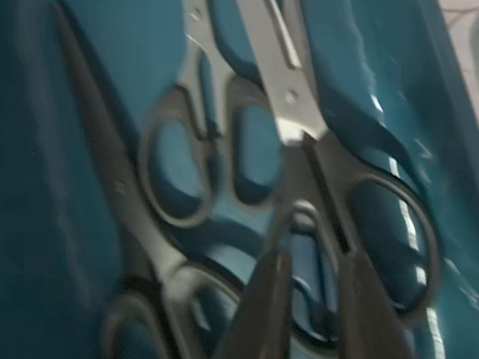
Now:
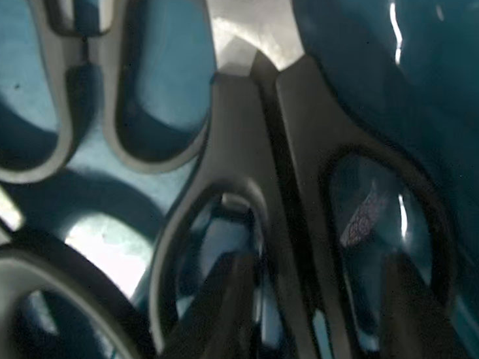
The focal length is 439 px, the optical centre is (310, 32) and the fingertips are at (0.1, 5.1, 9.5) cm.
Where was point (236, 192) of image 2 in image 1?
[301, 211]
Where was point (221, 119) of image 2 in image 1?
[287, 171]
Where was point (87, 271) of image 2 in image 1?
[226, 273]
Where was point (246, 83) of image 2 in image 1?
[299, 149]
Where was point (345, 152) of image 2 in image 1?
[360, 182]
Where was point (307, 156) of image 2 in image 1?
[337, 185]
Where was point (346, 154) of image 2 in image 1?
[361, 183]
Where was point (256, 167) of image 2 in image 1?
[309, 194]
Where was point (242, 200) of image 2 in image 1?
[306, 217]
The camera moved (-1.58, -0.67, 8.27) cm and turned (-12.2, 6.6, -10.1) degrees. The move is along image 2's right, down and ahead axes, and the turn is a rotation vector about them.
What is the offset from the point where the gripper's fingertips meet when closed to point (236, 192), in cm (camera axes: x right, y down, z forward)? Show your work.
Same point in image 1: (301, 211)
Lens distortion: small, but non-square pixels can throw off triangulation
Depth: about 10.1 cm
Right of the camera: about -1.7 cm
Down from the camera: about 3.4 cm
Offset = (right, down, depth) - fingertips = (-1.7, 3.4, 10.1) - (0.1, 5.1, 9.5) = (-1.8, -1.7, 0.6) cm
Between the fingers? maybe
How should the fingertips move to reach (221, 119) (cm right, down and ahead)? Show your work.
Same point in image 1: (287, 171)
Lens distortion: small, but non-square pixels can throw off triangulation
Depth: about 9.9 cm
Right of the camera = (x - centre x) * depth / focal length = (221 - 310) * 9.9 / 439 = -2.0 cm
Down from the camera = (y - centre y) * depth / focal length = (119 - 32) * 9.9 / 439 = 2.0 cm
Offset = (right, down, depth) - fingertips = (-2.0, 2.0, 9.9) - (0.1, 5.1, 9.5) = (-2.1, -3.1, 0.4) cm
Between the fingers? no
